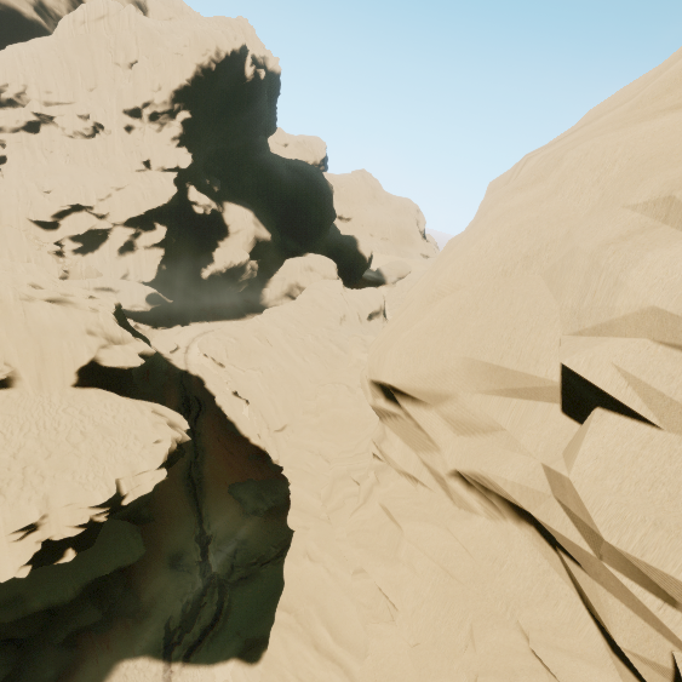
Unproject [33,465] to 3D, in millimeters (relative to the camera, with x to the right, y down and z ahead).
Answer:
(-14117, 5764, 18405)

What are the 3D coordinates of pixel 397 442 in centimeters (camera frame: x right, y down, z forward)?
(132, 233, 879)

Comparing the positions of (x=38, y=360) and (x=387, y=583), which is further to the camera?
(x=38, y=360)

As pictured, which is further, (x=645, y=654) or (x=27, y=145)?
(x=27, y=145)

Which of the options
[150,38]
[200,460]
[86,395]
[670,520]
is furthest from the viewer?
[150,38]

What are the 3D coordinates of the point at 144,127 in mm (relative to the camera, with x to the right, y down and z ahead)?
(-30314, -33087, 61545)

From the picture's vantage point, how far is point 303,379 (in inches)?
1767

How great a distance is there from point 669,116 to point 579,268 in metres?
2.13

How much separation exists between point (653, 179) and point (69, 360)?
27556 mm

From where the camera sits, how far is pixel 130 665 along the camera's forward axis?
86.3 feet

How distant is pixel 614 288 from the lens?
3.58 metres

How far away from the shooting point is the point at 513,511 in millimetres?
5499

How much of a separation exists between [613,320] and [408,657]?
7679 mm

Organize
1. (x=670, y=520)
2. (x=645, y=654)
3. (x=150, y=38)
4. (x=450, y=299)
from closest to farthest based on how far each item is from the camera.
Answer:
(x=670, y=520), (x=645, y=654), (x=450, y=299), (x=150, y=38)

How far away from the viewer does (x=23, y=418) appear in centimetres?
2047

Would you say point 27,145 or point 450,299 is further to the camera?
point 27,145

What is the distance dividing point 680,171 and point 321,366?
43338 mm

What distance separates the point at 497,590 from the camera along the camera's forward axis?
19.2 feet

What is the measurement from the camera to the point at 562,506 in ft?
14.0

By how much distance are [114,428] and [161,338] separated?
3933 centimetres

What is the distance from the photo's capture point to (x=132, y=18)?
66.5 metres

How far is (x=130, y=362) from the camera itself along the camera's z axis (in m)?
25.6

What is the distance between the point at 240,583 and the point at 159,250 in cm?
4623
